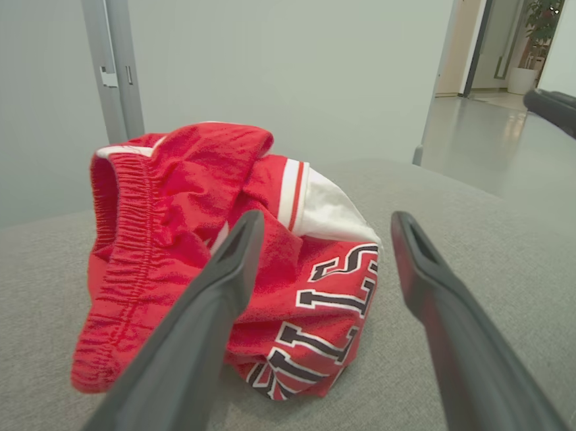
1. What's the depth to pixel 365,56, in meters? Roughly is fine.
I'd estimate 0.91 meters.
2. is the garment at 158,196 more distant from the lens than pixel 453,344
yes
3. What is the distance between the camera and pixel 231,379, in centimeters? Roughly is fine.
Looks like 22 centimeters.
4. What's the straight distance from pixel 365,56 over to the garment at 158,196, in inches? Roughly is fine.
It comes to 36 inches.
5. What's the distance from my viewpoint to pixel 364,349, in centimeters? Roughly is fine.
Depth: 25 centimeters.
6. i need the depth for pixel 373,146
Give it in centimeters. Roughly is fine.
Its depth is about 109 centimeters.
